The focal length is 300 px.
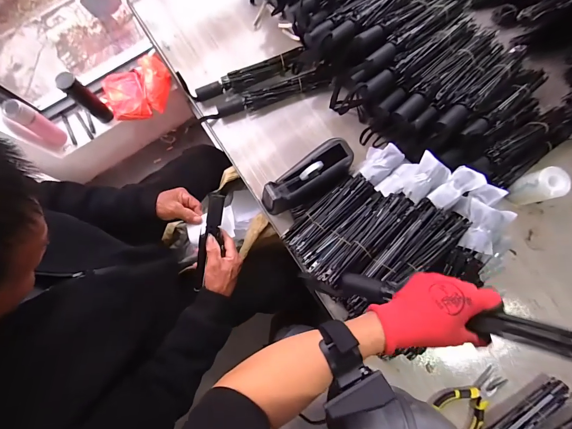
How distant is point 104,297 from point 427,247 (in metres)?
0.543

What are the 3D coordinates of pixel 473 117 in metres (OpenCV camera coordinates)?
(0.371, -0.193, 0.603)

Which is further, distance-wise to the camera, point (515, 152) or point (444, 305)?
point (515, 152)

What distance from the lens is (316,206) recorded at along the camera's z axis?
0.619 meters

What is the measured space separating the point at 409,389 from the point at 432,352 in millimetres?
87

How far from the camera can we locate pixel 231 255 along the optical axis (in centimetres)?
57.8

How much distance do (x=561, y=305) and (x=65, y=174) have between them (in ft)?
5.115

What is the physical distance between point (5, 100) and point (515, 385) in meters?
1.556

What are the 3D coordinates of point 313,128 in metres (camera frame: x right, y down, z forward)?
(0.064, -0.209, 0.719)

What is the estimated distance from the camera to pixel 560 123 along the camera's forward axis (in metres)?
0.658

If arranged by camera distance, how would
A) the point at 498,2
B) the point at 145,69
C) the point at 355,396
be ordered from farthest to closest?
the point at 145,69, the point at 498,2, the point at 355,396

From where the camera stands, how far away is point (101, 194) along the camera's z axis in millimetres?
594

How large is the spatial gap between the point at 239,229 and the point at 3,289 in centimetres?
56.0

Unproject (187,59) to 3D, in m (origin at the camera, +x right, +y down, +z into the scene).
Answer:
(-0.247, -0.384, 0.724)

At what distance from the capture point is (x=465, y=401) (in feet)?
1.962

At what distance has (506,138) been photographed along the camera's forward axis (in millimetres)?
635

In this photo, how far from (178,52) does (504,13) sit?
792 mm

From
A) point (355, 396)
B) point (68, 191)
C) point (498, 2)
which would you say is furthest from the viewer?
point (498, 2)

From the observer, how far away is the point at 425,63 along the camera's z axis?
0.606 m

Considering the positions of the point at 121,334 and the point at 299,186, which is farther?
the point at 299,186

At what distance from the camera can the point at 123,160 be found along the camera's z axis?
129.0 centimetres

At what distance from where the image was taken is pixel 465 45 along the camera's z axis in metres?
0.623

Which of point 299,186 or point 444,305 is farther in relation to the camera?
point 299,186
